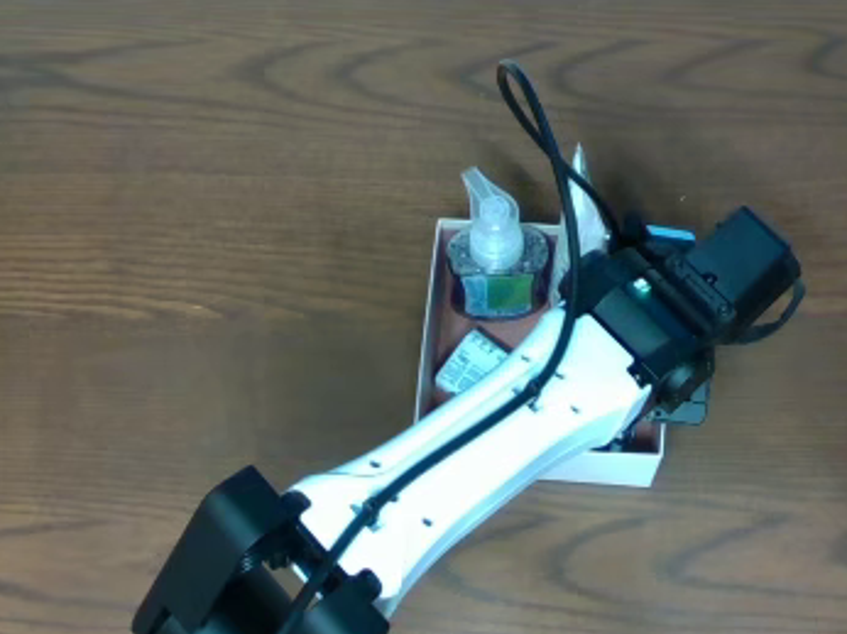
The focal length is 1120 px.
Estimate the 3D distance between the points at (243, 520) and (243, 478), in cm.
1.8
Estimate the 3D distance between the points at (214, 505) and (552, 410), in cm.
15.7
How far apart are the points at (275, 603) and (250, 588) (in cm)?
1.3
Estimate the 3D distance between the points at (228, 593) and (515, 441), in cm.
14.3
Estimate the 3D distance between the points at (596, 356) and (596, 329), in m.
0.02
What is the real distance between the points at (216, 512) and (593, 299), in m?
0.21
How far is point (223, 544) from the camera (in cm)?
45.0
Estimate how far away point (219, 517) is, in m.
0.45
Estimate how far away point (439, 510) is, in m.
0.47
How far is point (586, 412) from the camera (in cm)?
51.8
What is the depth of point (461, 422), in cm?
49.6
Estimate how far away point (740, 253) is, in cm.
60.9
